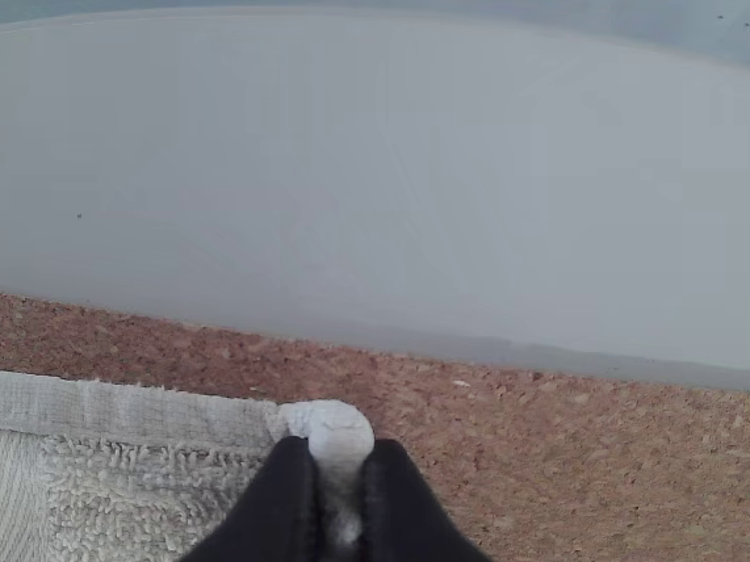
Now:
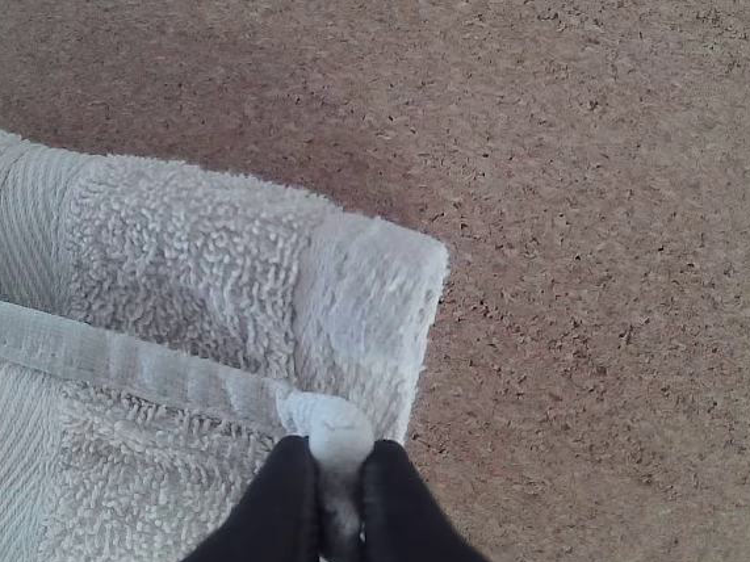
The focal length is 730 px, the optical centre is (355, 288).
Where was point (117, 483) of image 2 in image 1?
moved
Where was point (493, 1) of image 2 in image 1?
out of view
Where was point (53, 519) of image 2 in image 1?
moved
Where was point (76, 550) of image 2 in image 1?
out of view
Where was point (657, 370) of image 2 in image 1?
out of view
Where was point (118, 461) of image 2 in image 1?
moved
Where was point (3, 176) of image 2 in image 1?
out of view
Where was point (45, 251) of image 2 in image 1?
out of view
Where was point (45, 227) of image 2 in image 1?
out of view
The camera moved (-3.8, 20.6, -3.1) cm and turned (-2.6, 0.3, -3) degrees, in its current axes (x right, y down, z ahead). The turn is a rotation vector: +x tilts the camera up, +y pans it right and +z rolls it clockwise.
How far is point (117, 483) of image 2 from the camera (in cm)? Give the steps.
Match in image 1: it moved, so can't triangulate
Depth by eye ≈ 11.0 cm
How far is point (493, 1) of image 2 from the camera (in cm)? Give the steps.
Match in image 1: out of view, so can't triangulate
Depth by eye ≈ 13.9 cm
